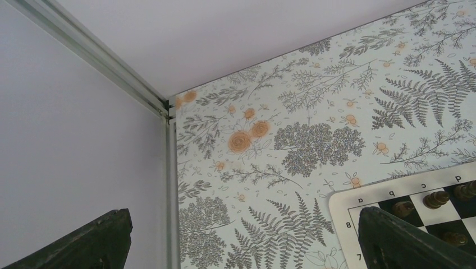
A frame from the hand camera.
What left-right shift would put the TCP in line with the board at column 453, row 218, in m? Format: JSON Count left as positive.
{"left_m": -0.240}
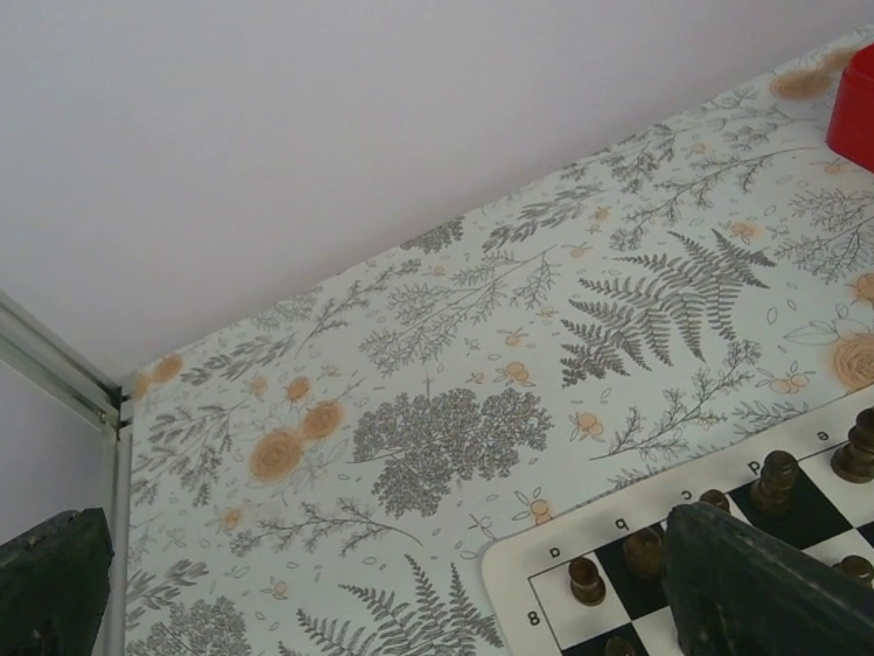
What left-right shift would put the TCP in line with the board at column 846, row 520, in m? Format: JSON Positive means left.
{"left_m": -0.220}
